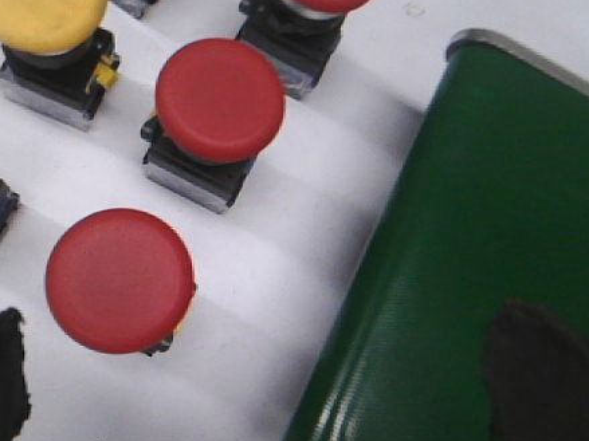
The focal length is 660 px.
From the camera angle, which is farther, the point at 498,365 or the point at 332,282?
the point at 332,282

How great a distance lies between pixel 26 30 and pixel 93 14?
1.9 centimetres

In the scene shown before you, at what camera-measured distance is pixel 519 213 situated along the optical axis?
0.21 metres

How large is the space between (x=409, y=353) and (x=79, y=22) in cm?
13.2

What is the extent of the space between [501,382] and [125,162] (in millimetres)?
184

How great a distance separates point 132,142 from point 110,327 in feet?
0.35

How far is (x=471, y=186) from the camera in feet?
0.67

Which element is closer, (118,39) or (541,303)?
(541,303)

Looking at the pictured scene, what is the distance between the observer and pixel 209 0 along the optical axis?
0.28 meters

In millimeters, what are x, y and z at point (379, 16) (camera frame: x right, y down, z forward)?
(37, -90, 292)

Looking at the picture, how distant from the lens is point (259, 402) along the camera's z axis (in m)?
0.24

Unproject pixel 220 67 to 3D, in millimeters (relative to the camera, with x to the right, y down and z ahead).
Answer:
(-21, -44, 189)

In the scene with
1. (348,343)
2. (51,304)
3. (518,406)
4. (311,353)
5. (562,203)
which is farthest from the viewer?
(311,353)

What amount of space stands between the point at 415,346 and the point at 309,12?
0.11 m

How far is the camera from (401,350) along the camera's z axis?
18.8 centimetres

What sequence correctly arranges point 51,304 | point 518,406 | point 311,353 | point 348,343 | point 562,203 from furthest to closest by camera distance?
point 311,353 > point 562,203 > point 348,343 > point 51,304 > point 518,406

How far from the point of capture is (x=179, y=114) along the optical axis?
18.3cm

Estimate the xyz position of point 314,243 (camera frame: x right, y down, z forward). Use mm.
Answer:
(8, 9, 262)

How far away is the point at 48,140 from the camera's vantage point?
24.7cm

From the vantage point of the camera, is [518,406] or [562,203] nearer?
[518,406]

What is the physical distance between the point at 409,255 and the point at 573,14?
0.19m

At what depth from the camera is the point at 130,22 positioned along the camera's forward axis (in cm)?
26.4

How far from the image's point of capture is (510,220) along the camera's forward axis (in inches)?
8.09
